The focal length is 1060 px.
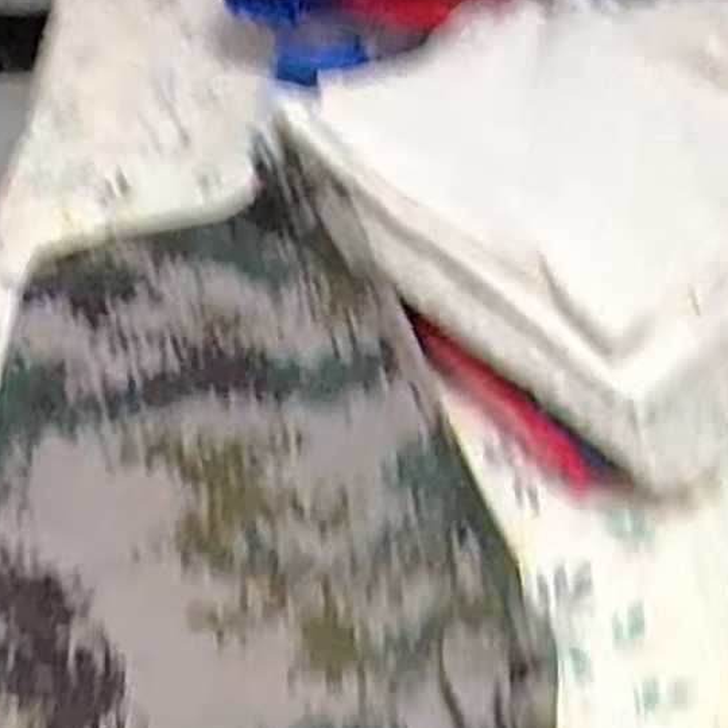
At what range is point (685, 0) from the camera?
29.09 inches

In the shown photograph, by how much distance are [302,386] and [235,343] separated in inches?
2.50

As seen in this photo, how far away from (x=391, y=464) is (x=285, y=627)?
0.131 m

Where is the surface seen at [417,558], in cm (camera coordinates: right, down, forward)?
(3.1, 11.2, 60.7)

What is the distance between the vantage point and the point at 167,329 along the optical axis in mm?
743

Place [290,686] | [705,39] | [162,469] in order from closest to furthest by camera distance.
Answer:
1. [290,686]
2. [162,469]
3. [705,39]

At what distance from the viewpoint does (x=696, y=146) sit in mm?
732

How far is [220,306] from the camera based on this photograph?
745 mm

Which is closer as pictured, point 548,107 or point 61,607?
point 61,607

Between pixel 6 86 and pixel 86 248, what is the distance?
4.094ft

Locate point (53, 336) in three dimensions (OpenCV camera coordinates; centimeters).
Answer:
(-20.9, -1.8, 72.3)

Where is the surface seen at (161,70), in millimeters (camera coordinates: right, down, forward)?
(-191, -277, 1020)

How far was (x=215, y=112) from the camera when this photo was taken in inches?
37.80

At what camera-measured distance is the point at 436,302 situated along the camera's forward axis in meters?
0.664

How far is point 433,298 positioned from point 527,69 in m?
0.206

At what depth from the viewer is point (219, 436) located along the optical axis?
0.679m

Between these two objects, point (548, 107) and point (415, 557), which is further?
point (548, 107)

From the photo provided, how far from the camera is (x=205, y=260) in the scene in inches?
30.25

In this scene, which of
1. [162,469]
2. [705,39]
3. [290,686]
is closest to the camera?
[290,686]

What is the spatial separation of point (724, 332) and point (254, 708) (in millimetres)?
348

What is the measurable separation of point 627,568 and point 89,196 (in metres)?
0.518

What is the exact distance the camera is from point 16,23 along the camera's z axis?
211.8 cm

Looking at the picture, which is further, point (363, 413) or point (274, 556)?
point (363, 413)
